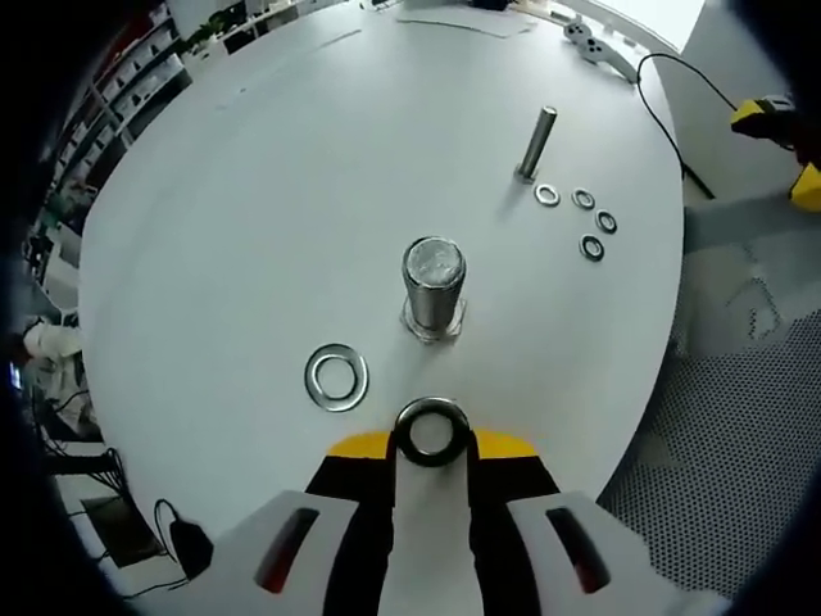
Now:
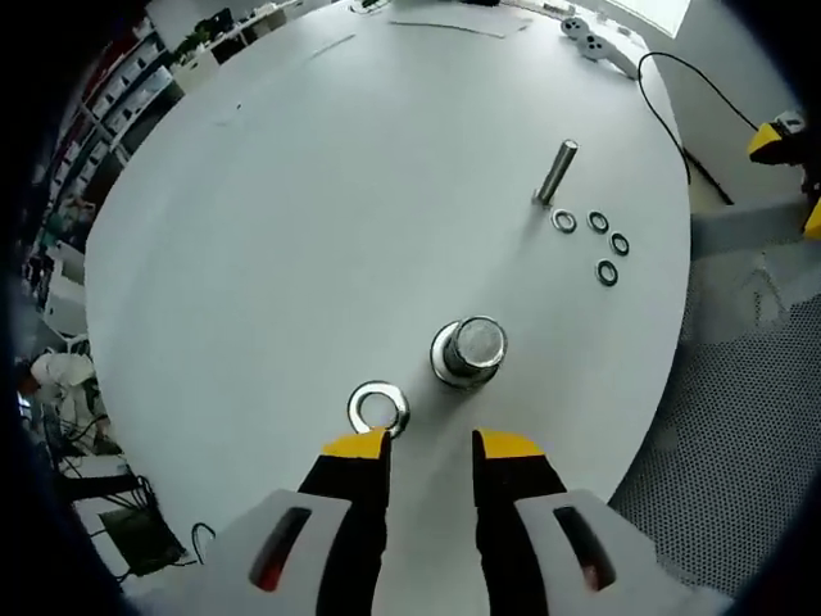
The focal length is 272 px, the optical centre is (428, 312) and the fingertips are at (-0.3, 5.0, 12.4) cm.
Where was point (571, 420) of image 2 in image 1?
[553, 403]
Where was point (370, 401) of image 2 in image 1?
[328, 366]
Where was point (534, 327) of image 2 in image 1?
[511, 296]
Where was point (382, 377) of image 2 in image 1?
[342, 341]
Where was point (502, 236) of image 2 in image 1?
[482, 210]
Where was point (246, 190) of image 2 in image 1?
[239, 165]
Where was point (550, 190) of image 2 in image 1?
[532, 163]
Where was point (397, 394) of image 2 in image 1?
[356, 358]
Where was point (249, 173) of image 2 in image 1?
[243, 151]
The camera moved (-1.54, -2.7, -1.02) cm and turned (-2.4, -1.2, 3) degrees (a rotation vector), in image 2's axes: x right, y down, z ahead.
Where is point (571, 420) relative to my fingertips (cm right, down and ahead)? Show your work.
Match in image 1: (553, 403)
Lens distortion: too large to triangulate
Depth ≈ 14.1 cm
Right of the camera ≈ 8.8 cm
Down from the camera ≈ 6.6 cm
Offset = (right, down, depth) - fingertips = (8.8, 6.6, 14.1) - (-0.3, 5.0, 12.4) = (9.1, 1.6, 1.7) cm
If I closed now, would that point be between the fingertips? no
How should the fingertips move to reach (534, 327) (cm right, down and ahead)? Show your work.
Match in image 1: (511, 296)
Lens distortion: small
Without the rotation = (511, 296) rotated by (2.4, 1.2, -3) degrees = (516, 280)
Shift in y = 280 - 327 = -47 px
Pixels from centre = 280 - 312 = -32 px
Depth = (focal length * move down - pixels from centre * move ahead) / shift = (272 * (-2.7) - (-32) * (-1.02)) / (-47) = (-734.4 - 32.64) / (-47) = -767.04 / (-47) = 16.3 cm
Right of the camera ≈ 6.7 cm
Down from the camera ≈ 1.0 cm
Offset = (right, down, depth) - fingertips = (6.7, 1.0, 16.3) - (-0.3, 5.0, 12.4) = (7.0, -4.0, 3.9) cm
If I closed now, would that point be between the fingertips? no
